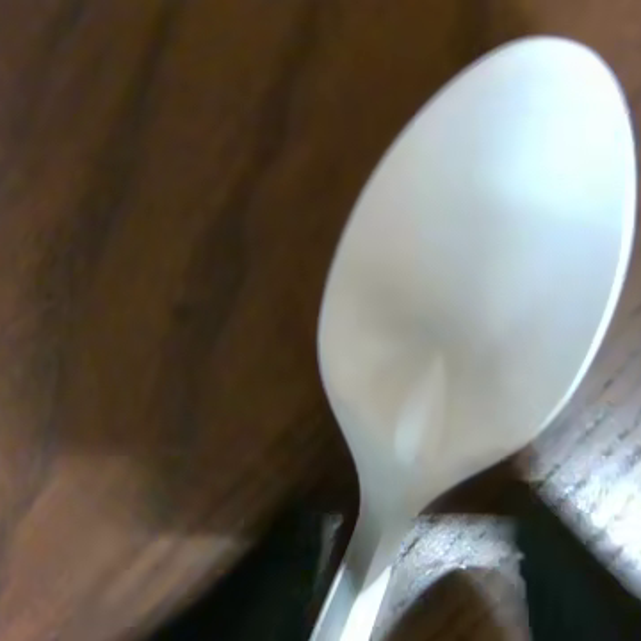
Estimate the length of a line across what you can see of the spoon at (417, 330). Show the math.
Physical span ≈ 3.9 cm
Opposite edges: (325, 292), (570, 393)
Span in pixels = √((570 - 325)² + (393 - 292)²) = 265 px
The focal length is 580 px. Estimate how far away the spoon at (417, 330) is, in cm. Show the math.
Distance from the camera = focal length × physical span / span in pixels = 580 × 3.9 / 265 = 8.5 cm
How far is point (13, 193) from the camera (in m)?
0.086
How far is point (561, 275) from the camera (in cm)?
8.0
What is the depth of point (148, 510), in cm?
9.8
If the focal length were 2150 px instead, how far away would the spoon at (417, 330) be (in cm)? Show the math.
Distance from the camera = focal length × physical span / span in pixels = 2150 × 3.9 / 265 = 31.6 cm
